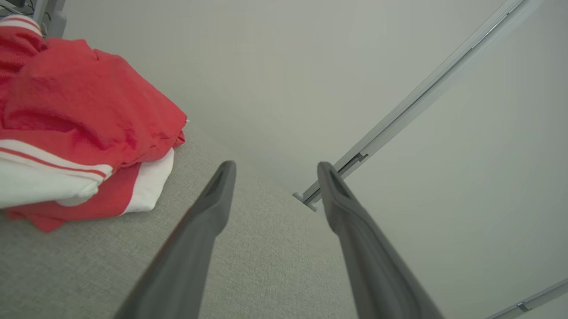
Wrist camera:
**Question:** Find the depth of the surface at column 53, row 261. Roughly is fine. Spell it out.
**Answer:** one hundred fifty-two millimetres

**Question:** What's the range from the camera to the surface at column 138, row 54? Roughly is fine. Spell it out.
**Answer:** six hundred fifty millimetres

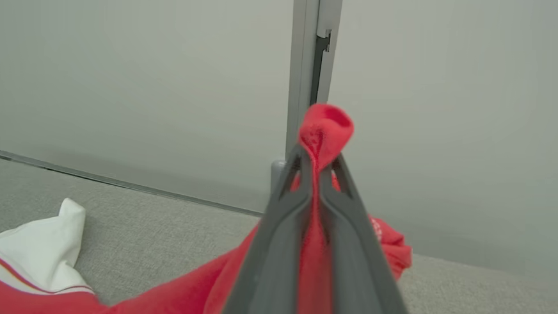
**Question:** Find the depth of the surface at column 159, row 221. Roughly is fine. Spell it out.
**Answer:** three hundred fifty-one millimetres

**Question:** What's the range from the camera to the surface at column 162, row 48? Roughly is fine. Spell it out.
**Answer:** five hundred twenty-five millimetres

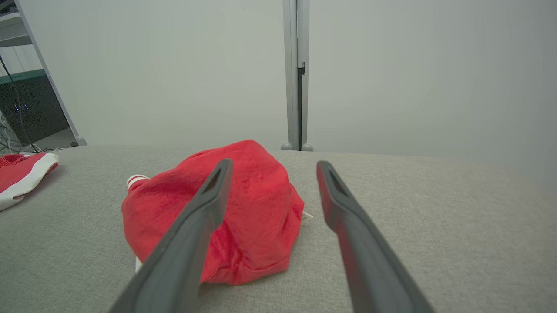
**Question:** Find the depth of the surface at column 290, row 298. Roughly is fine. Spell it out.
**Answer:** one hundred seventy-eight millimetres

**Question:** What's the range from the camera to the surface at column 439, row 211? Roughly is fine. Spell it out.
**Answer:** two hundred fifty-five millimetres

